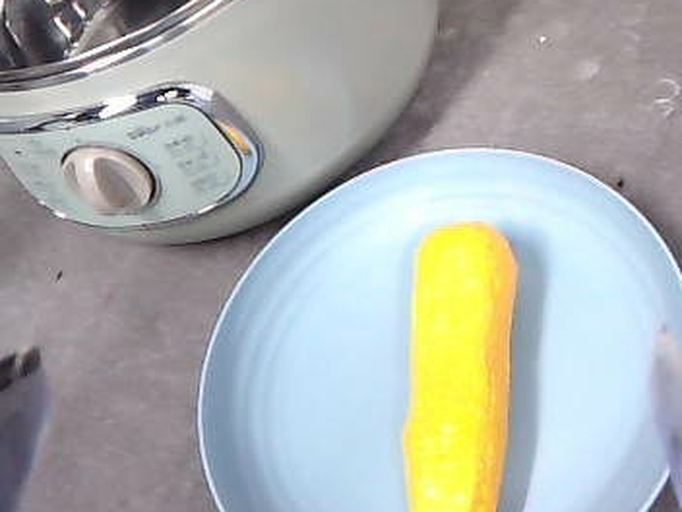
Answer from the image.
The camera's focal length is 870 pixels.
- the plate located at (303, 383) distance to camera: 38.1 cm
- range to point (450, 258): 34.2 cm
- point (320, 342) z-depth: 38.9 cm
- camera range gap point (99, 18) over point (219, 127): 13.9 cm
- range to point (667, 214): 36.4 cm
- sensor-to-point (198, 183) distance: 37.2 cm
